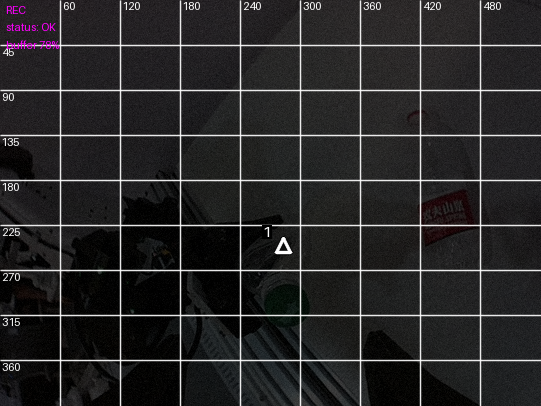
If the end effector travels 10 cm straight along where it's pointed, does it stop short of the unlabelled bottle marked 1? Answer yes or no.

Yes

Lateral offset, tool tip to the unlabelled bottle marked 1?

Right: 1.1 cm

